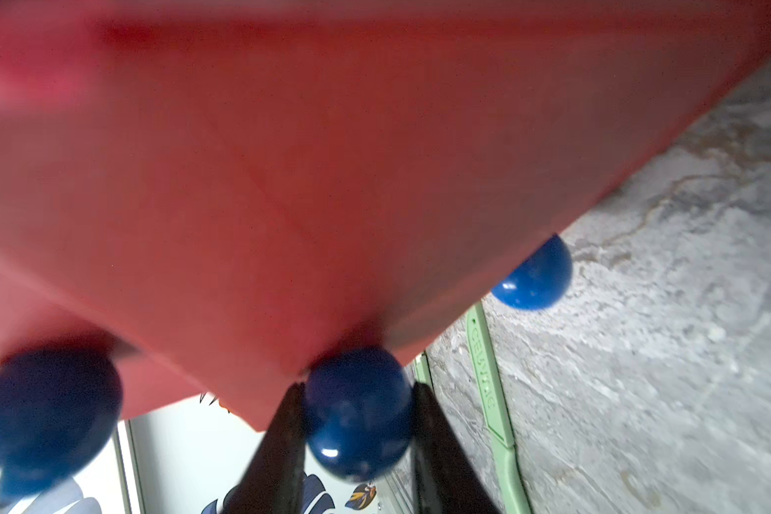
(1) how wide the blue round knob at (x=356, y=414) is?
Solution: 26 mm.
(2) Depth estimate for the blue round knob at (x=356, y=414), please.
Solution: 77 mm.
